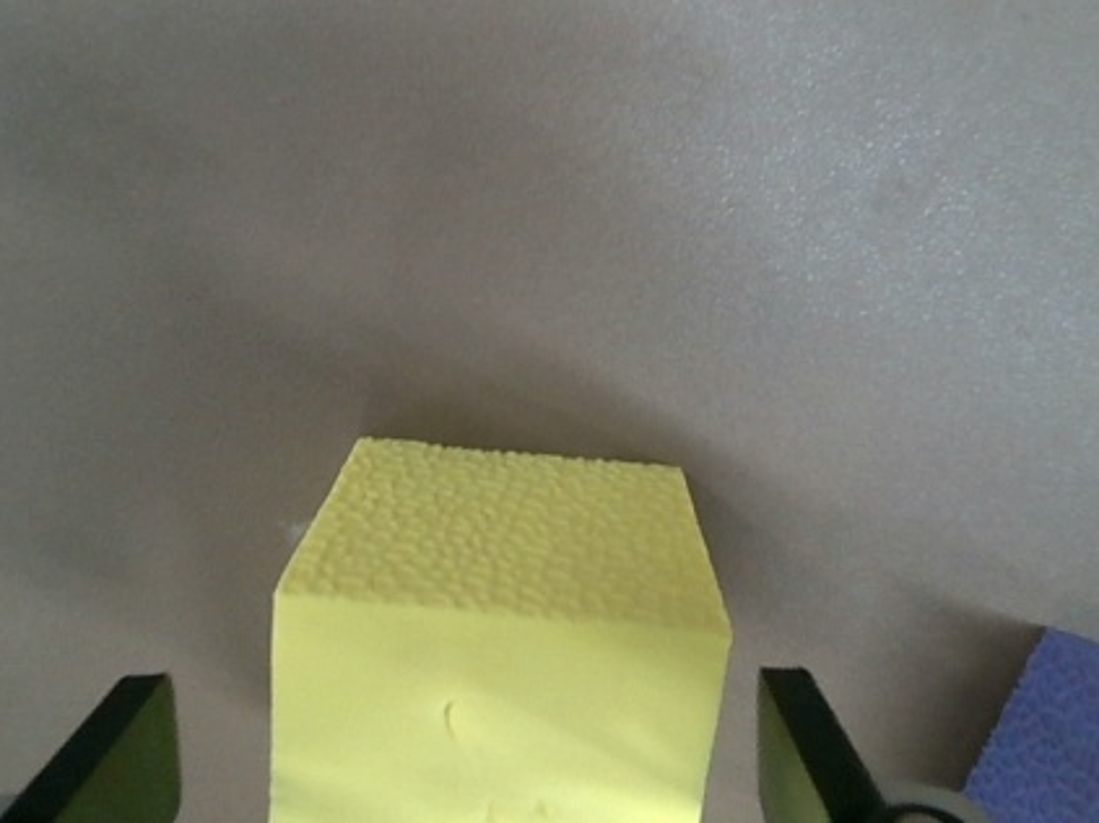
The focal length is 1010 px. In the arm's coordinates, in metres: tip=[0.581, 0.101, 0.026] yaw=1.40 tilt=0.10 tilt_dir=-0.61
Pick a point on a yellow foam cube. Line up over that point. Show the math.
Yellow foam cube: at (494, 715)
Where the gripper would land: (467, 691)
Gap right in the picture ≈ 0.006 m
Gap up in the picture ≈ 0.015 m (as if seen from straight overhead; perspective puts the point's pixel below the landing spot)
Picture right, in the arm's axes = (cos(yaw), sin(yaw)) = (cos(1.40), sin(1.40)) = (0.170, 0.985)
Picture up, in the arm's axes = (-sin(yaw), cos(yaw)) = (-0.985, 0.170)
Move = gap right × picture right + gap up × picture up = 0.006 × (0.170, 0.985) + 0.015 × (-0.985, 0.170) = (-0.014, 0.008) m
Target = tip + move = (0.581, 0.101) + (-0.014, 0.008) = (0.567, 0.109) m
Length of the move = √((-0.014)² + 0.008²) = 0.016 m
Lined up before the move (within 0.02 m)? 0.016 < 0.02, so yes
